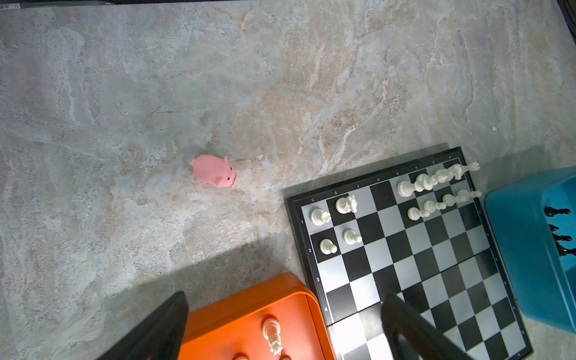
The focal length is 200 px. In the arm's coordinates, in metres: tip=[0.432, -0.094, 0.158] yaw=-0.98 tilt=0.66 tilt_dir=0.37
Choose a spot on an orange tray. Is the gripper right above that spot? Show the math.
Orange tray: at (226, 338)
Spot straight below the gripper: (260, 255)
Gap right in the image ~ -0.036 m
Gap up in the image ~ -0.078 m
Image right, in the arm's axes = (cos(yaw), sin(yaw)) = (cos(-0.98), sin(-0.98)) = (0.557, -0.830)
Image up, in the arm's axes = (-sin(yaw), cos(yaw)) = (0.830, 0.557)
Move = gap right * image right + gap up * image up = -0.036 * (0.557, -0.830) + (-0.078) * (0.830, 0.557) = (-0.085, -0.014) m
Goal = tip + move = (0.432, -0.094) + (-0.085, -0.014) = (0.347, -0.108) m
Length of the move = sqrt((-0.085)**2 + (-0.014)**2) = 0.086 m
Lined up (within 0.02 m)? 0.086 >= 0.02, so no
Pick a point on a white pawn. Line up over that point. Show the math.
White pawn: at (351, 238)
Spot straight below the gripper: (260, 255)
Gap right in the image ~ 0.102 m
Gap up in the image ~ 0.018 m
Image right, in the arm's axes = (cos(yaw), sin(yaw)) = (cos(-0.98), sin(-0.98)) = (0.557, -0.830)
Image up, in the arm's axes = (-sin(yaw), cos(yaw)) = (0.830, 0.557)
Move = gap right * image right + gap up * image up = 0.102 * (0.557, -0.830) + 0.018 * (0.830, 0.557) = (0.072, -0.075) m
Goal = tip + move = (0.432, -0.094) + (0.072, -0.075) = (0.504, -0.169) m
Length of the move = sqrt(0.072**2 + (-0.075)**2) = 0.104 m
Lined up before the move (within 0.02 m)? 0.104 >= 0.02, so no
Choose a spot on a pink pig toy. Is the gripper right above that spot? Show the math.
Pink pig toy: at (214, 170)
Spot straight below the gripper: (260, 255)
Gap right in the image ~ -0.052 m
Gap up in the image ~ 0.087 m
Image right, in the arm's axes = (cos(yaw), sin(yaw)) = (cos(-0.98), sin(-0.98)) = (0.557, -0.830)
Image up, in the arm's axes = (-sin(yaw), cos(yaw)) = (0.830, 0.557)
Move = gap right * image right + gap up * image up = -0.052 * (0.557, -0.830) + 0.087 * (0.830, 0.557) = (0.043, 0.092) m
Goal = tip + move = (0.432, -0.094) + (0.043, 0.092) = (0.475, -0.002) m
Length of the move = sqrt(0.043**2 + 0.092**2) = 0.102 m
Lined up (within 0.02 m)? 0.102 >= 0.02, so no
